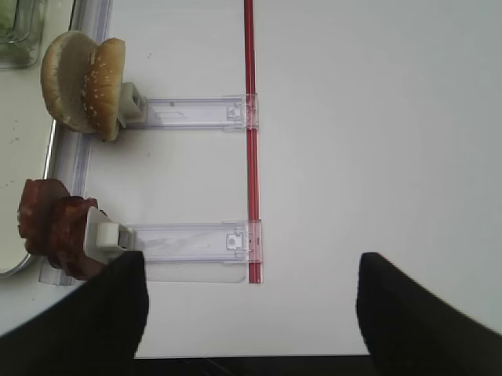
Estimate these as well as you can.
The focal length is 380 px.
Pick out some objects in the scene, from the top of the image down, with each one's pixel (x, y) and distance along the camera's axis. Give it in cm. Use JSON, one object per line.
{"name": "clear plastic container", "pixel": [21, 21], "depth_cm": 37.9}
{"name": "sesame burger bun", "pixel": [65, 62], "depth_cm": 31.0}
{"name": "sesame burger bun", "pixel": [103, 79], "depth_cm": 30.7}
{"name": "red strip", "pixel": [255, 275], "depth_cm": 33.6}

